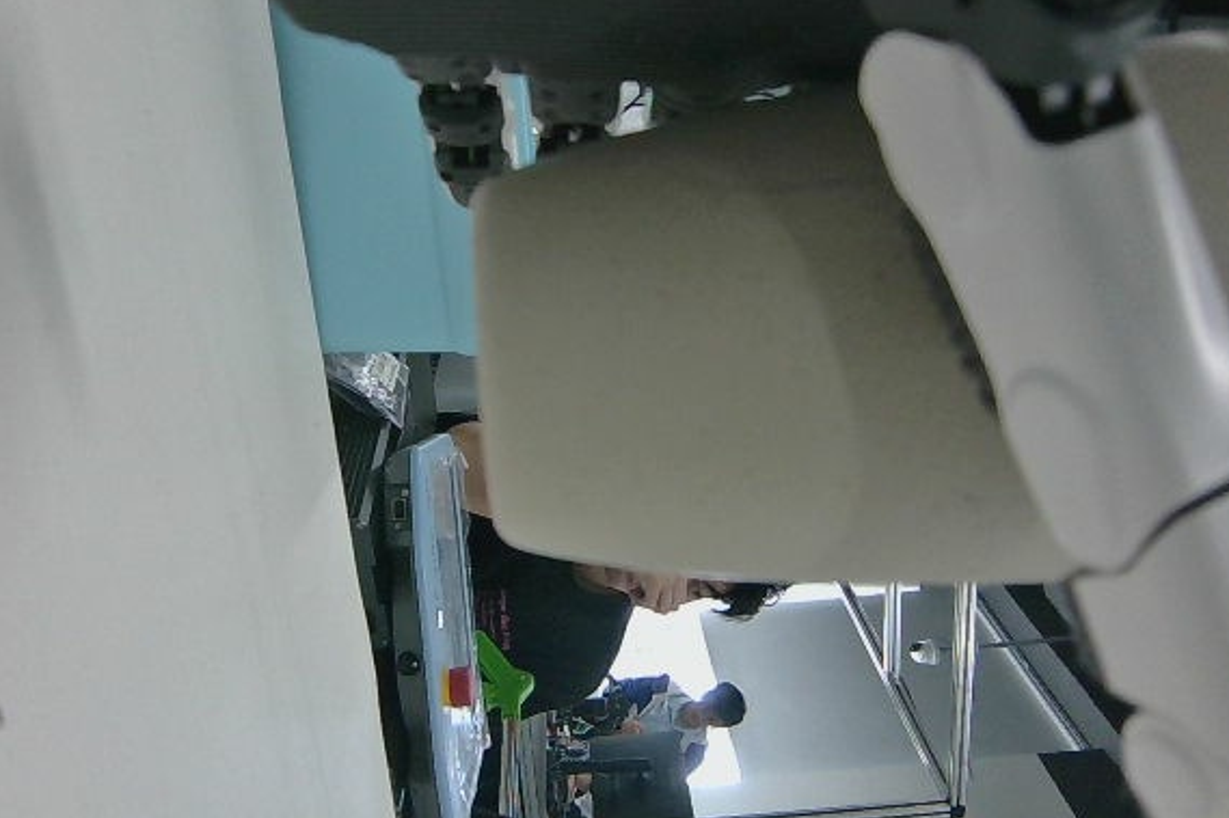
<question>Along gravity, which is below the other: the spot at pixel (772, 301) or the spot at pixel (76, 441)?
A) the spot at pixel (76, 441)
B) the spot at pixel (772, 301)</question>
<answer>A) the spot at pixel (76, 441)</answer>
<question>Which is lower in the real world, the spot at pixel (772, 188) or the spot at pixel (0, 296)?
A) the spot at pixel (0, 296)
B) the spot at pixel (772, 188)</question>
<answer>A) the spot at pixel (0, 296)</answer>
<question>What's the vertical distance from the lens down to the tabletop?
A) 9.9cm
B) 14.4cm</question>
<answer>B) 14.4cm</answer>
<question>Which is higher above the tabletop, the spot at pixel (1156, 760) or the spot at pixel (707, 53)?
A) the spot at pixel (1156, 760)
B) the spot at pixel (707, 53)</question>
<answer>A) the spot at pixel (1156, 760)</answer>
